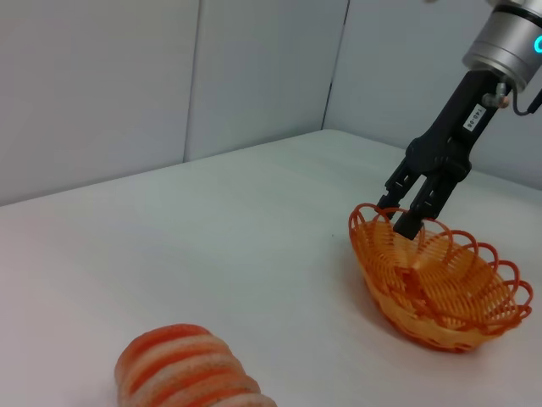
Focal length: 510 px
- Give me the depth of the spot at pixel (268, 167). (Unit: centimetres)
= 66.0
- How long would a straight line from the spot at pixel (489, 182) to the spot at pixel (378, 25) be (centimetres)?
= 30.2
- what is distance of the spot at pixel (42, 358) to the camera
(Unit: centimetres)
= 28.9
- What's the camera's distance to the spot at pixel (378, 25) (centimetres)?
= 82.9
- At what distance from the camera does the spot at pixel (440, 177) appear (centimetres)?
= 40.4
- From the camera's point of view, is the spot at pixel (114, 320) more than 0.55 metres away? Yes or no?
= no
